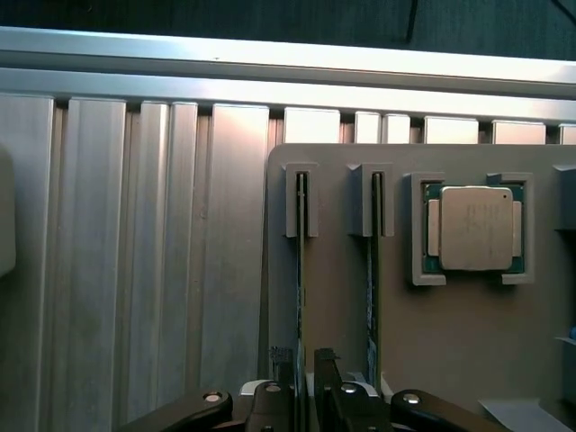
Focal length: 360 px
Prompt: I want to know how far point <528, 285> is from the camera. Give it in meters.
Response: 0.194m

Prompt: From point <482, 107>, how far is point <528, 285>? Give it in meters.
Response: 0.104m

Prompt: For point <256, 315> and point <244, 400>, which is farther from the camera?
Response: point <256, 315>

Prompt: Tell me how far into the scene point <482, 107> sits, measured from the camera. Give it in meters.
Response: 0.204m

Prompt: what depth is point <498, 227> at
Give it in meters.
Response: 0.179m

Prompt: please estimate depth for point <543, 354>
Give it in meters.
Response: 0.194m

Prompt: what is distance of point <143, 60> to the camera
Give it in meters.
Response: 0.198m

